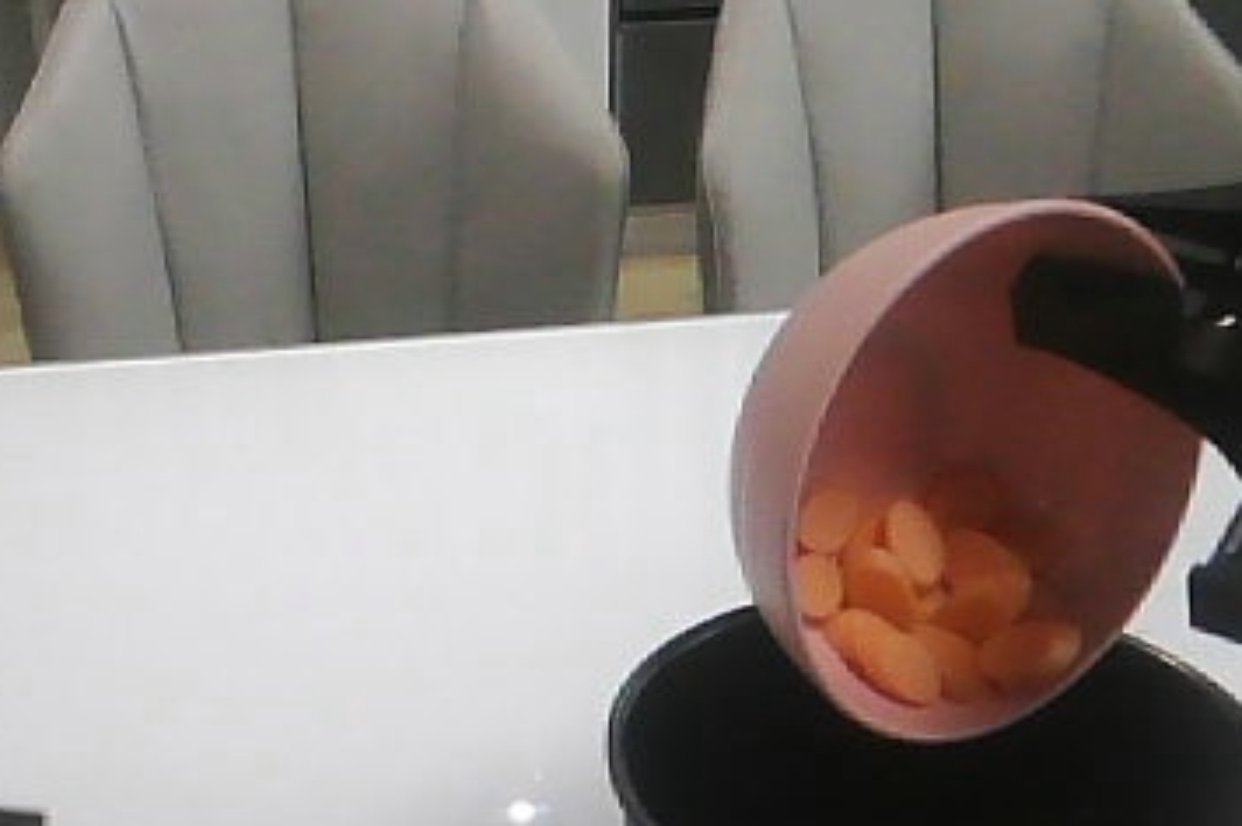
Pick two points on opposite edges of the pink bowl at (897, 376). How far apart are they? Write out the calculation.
True span ≈ 12.3 cm
Edge pixels: (929, 219), (998, 726)
Span in pixels = √((998 - 929)² + (726 - 219)²) = 512 px
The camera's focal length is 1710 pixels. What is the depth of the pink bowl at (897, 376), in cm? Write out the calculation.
Distance = focal length × true span / span in pixels = 1710 × 12.3 / 512 = 41.1 cm
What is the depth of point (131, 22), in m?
1.33
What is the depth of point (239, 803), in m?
0.57
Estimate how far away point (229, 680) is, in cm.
64.1
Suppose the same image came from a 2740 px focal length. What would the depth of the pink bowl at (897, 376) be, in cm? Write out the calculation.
Distance = focal length × true span / span in pixels = 2740 × 12.3 / 512 = 65.8 cm
